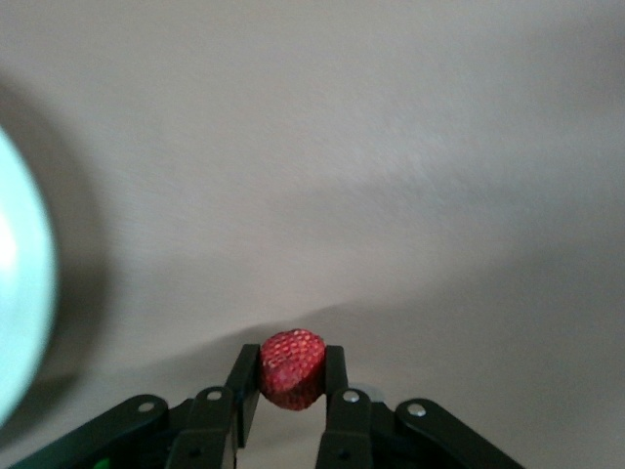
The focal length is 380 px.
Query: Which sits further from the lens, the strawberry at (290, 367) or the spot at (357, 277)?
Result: That would be the spot at (357, 277).
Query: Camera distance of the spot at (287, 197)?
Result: The depth is 18.4 cm.
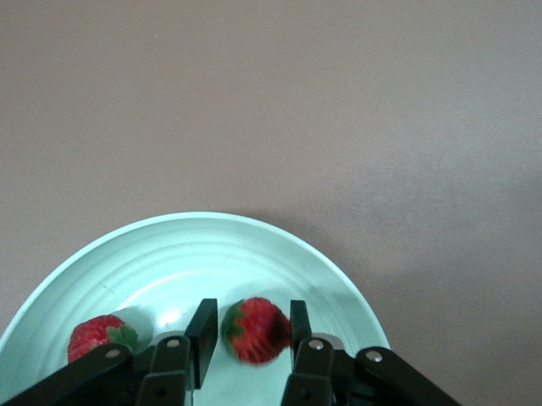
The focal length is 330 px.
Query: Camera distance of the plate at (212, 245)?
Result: The depth is 18.0 cm.
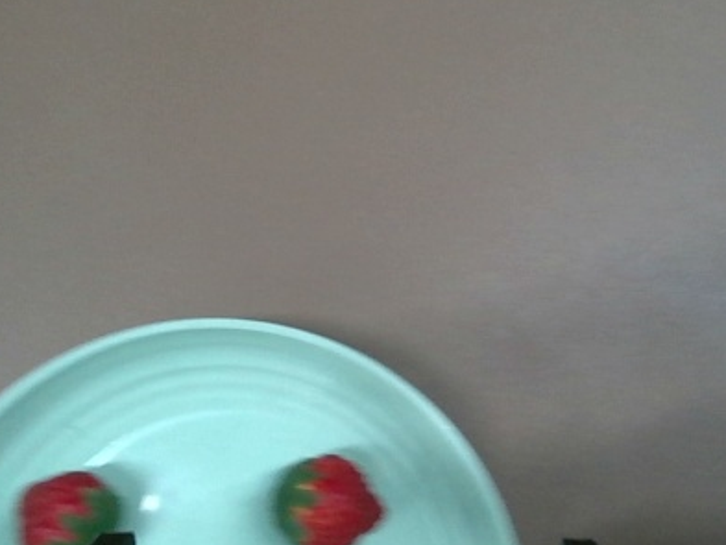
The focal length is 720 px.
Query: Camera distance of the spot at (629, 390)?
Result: The depth is 26.5 cm.
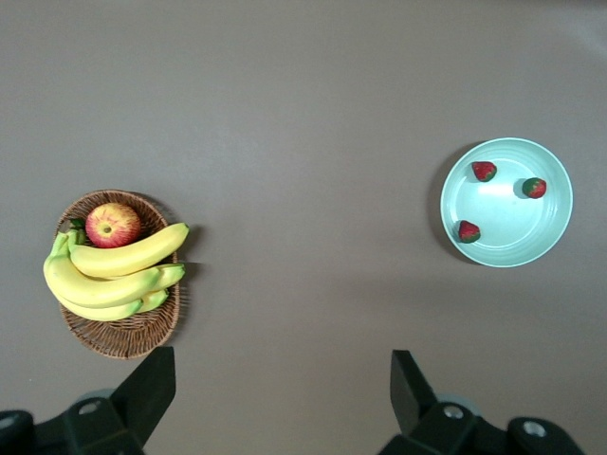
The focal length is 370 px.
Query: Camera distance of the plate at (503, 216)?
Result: The depth is 58.0 cm.
